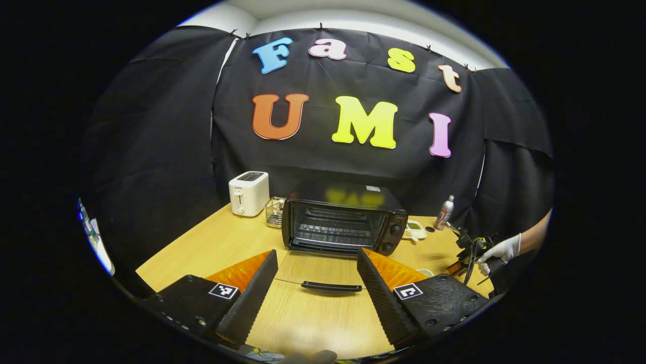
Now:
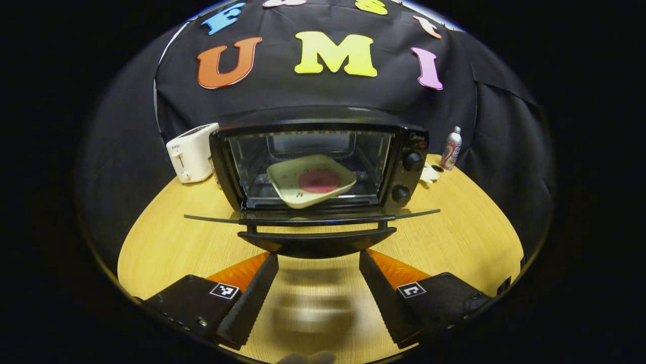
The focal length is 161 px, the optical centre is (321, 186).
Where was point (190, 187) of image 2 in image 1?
[241, 218]
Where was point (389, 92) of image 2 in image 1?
[403, 162]
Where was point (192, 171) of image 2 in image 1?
[246, 208]
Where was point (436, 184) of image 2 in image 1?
[423, 242]
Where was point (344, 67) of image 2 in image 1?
[370, 139]
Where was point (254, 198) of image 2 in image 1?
[297, 238]
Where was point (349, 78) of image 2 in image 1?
[373, 149]
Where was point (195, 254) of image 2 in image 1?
hidden
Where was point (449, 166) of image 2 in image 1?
[441, 227]
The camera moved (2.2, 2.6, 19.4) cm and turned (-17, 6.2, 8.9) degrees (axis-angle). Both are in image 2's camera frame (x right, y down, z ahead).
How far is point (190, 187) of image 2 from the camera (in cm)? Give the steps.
Match in image 1: (241, 218)
Lens distortion: too large to triangulate
Estimated depth ~ 35.7 cm
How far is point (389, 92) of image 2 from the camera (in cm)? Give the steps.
Match in image 1: (403, 162)
Lens distortion: too large to triangulate
Estimated depth ~ 52.0 cm
